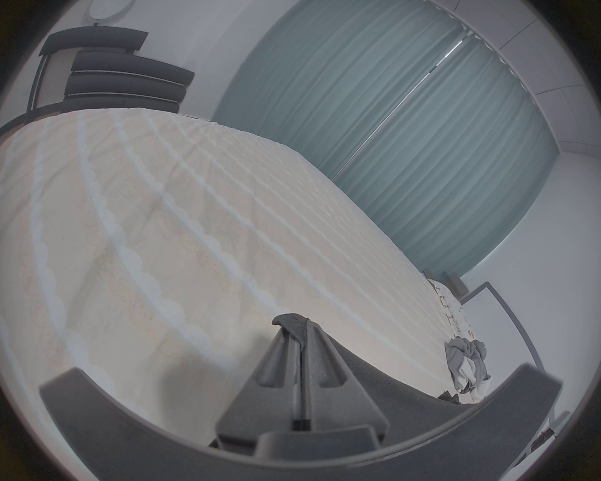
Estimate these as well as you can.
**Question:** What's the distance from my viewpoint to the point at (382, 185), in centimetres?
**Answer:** 131.5 cm

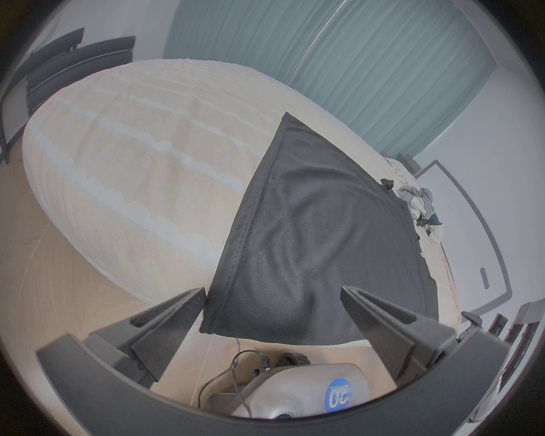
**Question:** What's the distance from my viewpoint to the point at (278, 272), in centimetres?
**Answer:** 11.5 cm

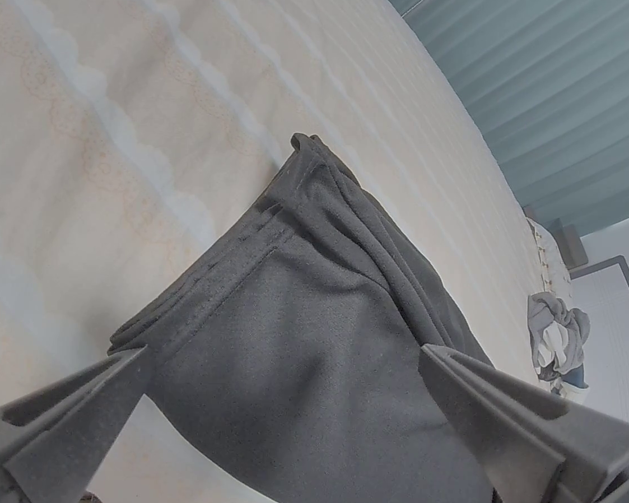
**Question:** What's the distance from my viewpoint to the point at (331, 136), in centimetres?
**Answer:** 23.5 cm

